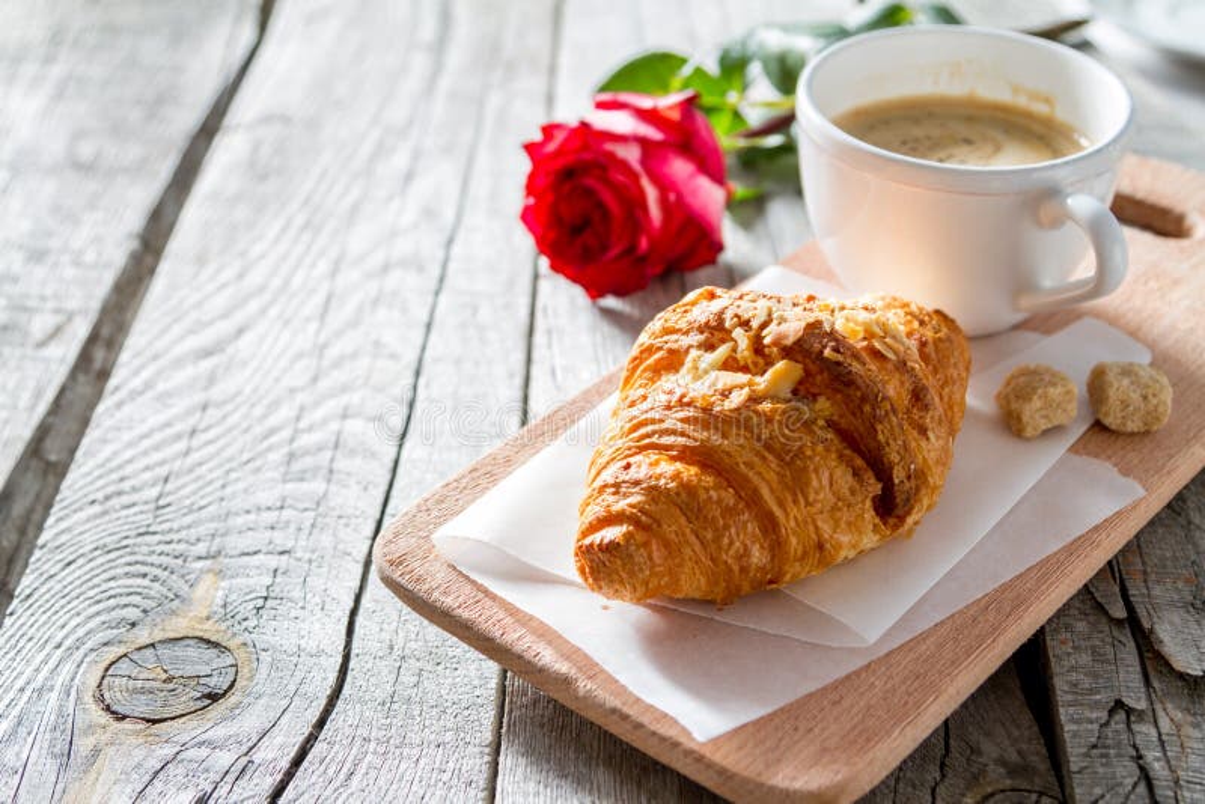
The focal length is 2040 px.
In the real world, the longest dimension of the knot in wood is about 3.6 centimeters.
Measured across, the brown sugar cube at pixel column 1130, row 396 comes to 2.4 centimeters.
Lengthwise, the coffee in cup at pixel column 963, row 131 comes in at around 7.7 centimeters.
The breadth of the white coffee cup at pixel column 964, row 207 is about 10.2 centimeters.
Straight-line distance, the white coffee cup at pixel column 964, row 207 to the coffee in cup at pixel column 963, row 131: 6.9 centimeters.
